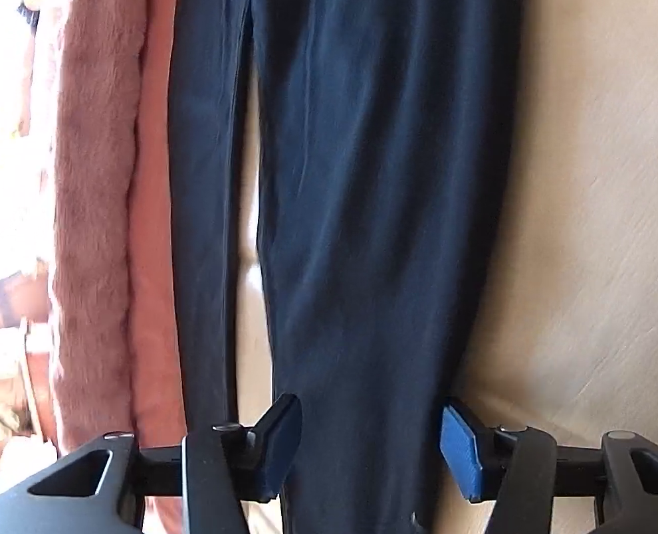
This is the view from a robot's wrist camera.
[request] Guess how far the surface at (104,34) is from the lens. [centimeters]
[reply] About 43.8 centimetres
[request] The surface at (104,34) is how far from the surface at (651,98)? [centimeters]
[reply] About 50.8 centimetres
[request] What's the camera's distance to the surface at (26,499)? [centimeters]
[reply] About 6.4 centimetres
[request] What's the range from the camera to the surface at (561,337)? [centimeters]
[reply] About 11.2 centimetres
